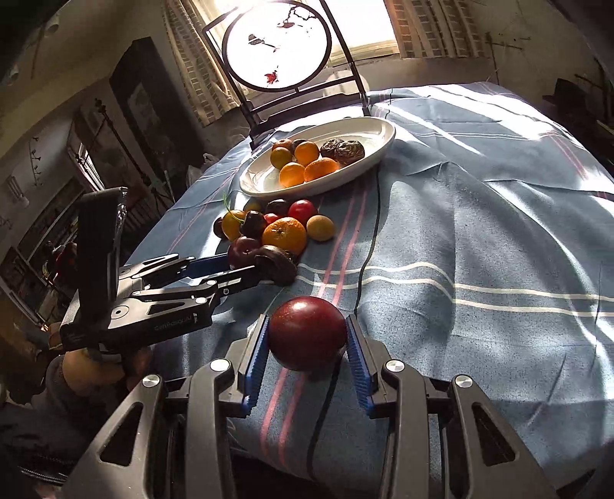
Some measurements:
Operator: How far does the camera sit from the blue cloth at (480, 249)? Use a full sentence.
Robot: The distance from the camera to the blue cloth at (480, 249) is 15.0 cm.
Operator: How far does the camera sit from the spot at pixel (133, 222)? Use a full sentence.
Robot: The distance from the camera to the spot at pixel (133, 222) is 257.3 cm.
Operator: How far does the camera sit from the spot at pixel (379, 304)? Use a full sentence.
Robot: The distance from the camera to the spot at pixel (379, 304) is 14.0 cm.
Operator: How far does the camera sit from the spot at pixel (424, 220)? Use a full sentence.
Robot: The distance from the camera to the spot at pixel (424, 220) is 17.4 cm.
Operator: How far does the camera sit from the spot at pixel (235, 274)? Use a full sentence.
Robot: The distance from the camera to the spot at pixel (235, 274) is 18.6 cm.
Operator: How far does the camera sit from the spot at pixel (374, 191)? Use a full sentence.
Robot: The distance from the camera to the spot at pixel (374, 191) is 25.1 cm.
